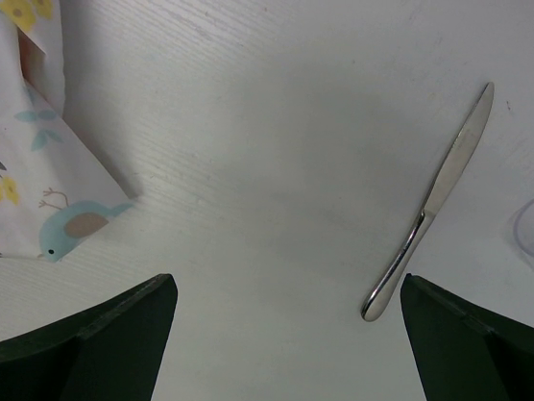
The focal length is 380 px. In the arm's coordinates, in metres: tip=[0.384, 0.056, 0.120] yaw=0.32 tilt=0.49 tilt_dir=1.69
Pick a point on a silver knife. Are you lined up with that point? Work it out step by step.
Silver knife: pixel (433, 197)
Going straight down, the gripper lands at: (270, 196)
Gap right in the image ~ 0.115 m
Gap up in the image ~ -0.005 m
Image right, in the arm's axes = (cos(yaw), sin(yaw)) = (cos(0.32), sin(0.32)) = (0.949, 0.315)
Image up, in the arm's axes = (-sin(yaw), cos(yaw)) = (-0.315, 0.949)
Move = gap right * image right + gap up * image up = 0.115 * (0.949, 0.315) + (-0.005) * (-0.315, 0.949) = (0.111, 0.031) m
New position = tip + move = (0.384, 0.056) + (0.111, 0.031) = (0.495, 0.087) m
Length of the move = sqrt(0.111**2 + 0.031**2) = 0.115 m
Lined up (within 0.02 m)? 0.115 >= 0.02, so no
